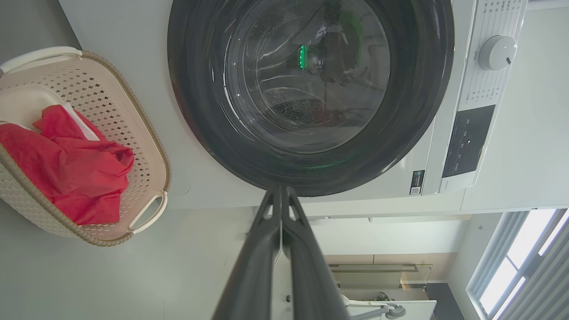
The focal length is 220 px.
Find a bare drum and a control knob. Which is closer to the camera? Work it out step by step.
Bare drum: at (306, 79), depth ≈ 41.8 cm
Control knob: at (497, 52), depth ≈ 33.1 cm
Depths: 33.1 < 41.8
Closer to the camera: control knob
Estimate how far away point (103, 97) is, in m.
0.359
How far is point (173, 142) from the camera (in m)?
0.454
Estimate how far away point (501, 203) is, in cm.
55.3
